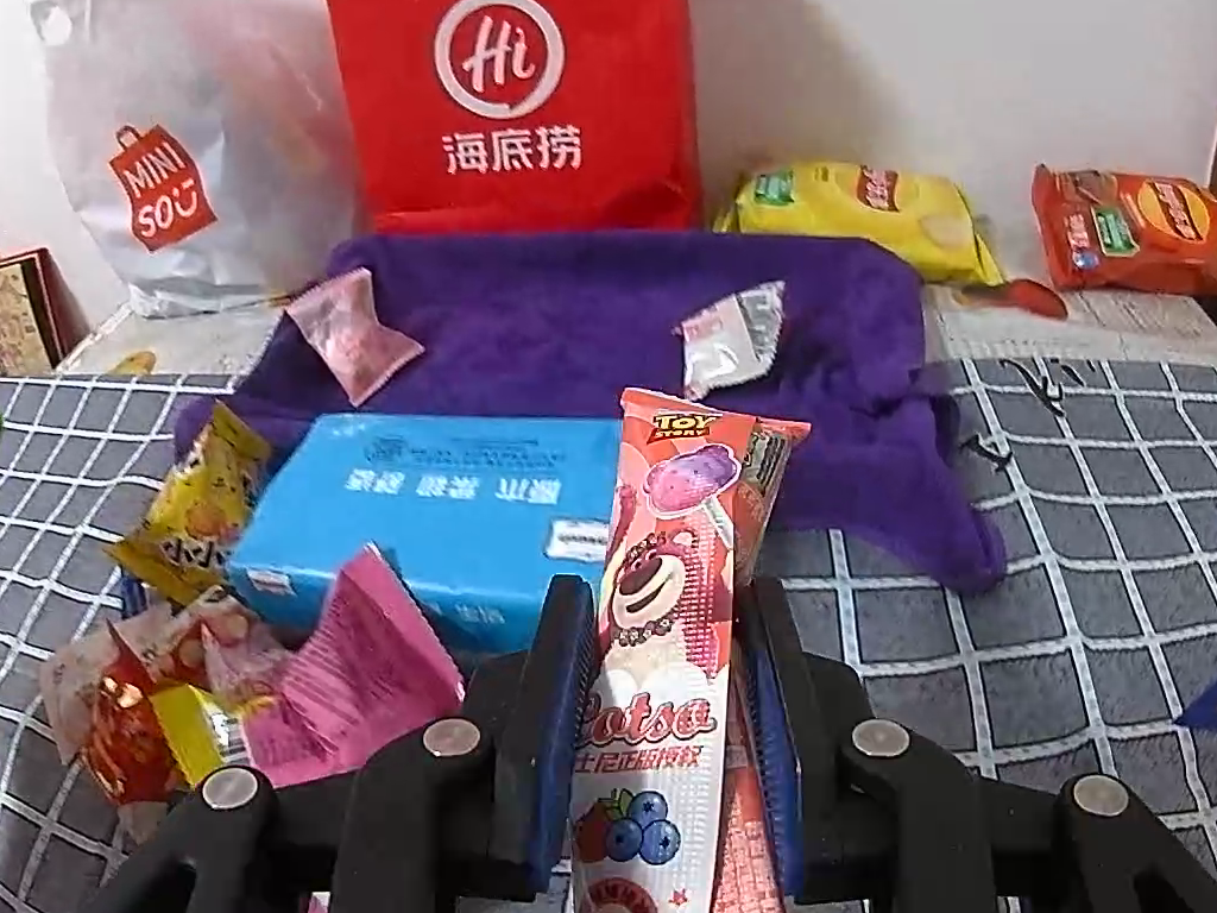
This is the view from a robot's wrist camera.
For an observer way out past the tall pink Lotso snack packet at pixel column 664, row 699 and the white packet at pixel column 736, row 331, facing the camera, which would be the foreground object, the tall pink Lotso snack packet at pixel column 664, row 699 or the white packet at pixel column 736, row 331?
the white packet
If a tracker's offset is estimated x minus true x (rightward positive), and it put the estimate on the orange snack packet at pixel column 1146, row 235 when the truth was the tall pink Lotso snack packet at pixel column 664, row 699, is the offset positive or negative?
positive
